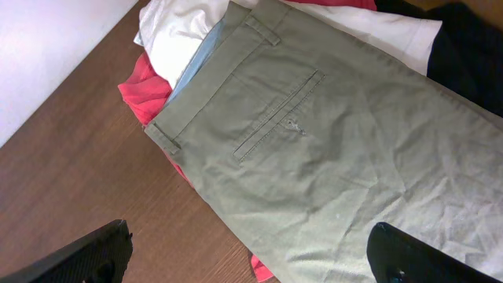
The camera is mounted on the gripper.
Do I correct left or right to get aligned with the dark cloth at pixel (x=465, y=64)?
Right!
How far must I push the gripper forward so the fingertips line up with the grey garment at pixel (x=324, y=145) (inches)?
I'd say 6.7 inches.
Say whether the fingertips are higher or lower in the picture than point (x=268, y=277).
The fingertips are higher in the picture.
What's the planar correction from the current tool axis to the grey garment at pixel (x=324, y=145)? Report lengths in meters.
It's 0.077 meters to the right and 0.044 meters down in the gripper's frame.
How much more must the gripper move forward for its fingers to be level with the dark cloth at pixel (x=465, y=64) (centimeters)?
21.0 centimeters more.
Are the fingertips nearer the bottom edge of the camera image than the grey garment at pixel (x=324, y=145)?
Yes.
